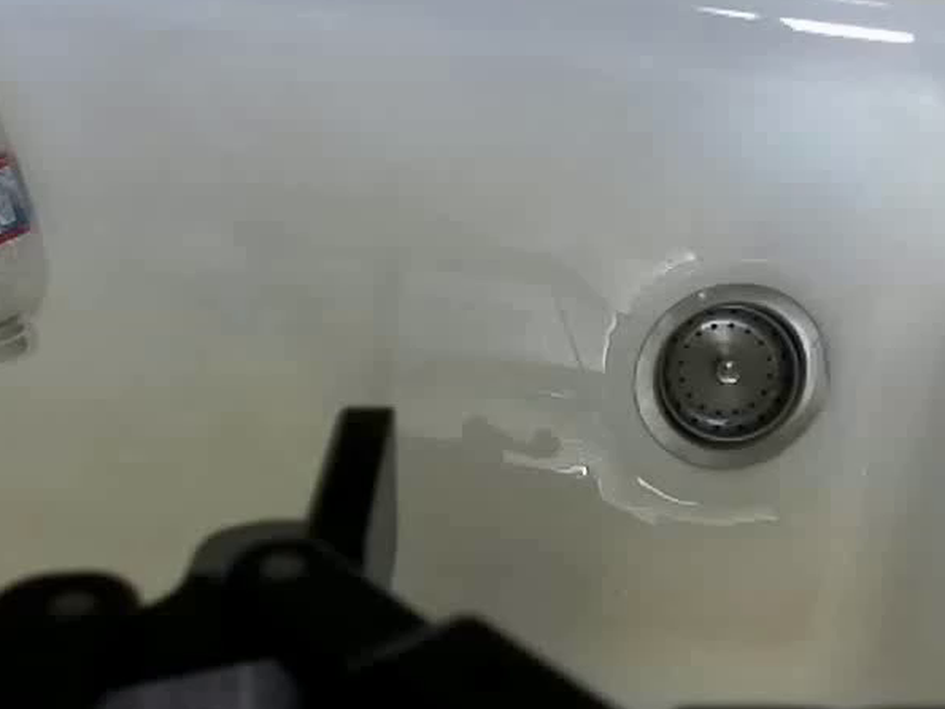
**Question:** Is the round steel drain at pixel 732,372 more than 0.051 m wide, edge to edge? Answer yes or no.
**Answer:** Yes.

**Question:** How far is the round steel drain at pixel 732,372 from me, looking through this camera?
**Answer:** 67.3 cm.

